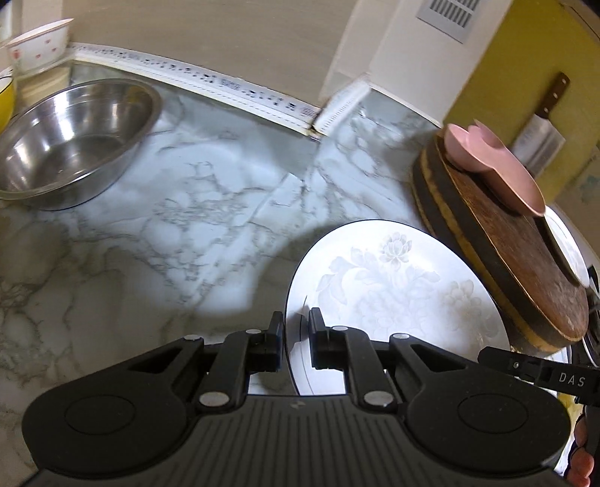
Query: So how far away from us is the spot at pixel (207, 69) in this picture?
Result: Around 0.233 metres.
Query: At which pixel can you see the floral plate, and how far away, in m?
Result: (394, 277), 0.213 metres
